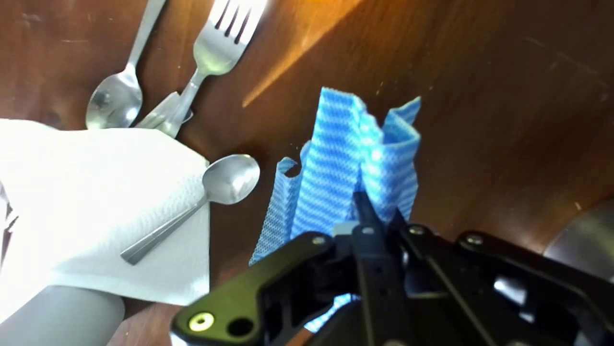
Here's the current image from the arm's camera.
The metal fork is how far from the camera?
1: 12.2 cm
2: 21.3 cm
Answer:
2
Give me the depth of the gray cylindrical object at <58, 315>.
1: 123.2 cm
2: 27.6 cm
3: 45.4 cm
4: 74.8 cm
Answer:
2
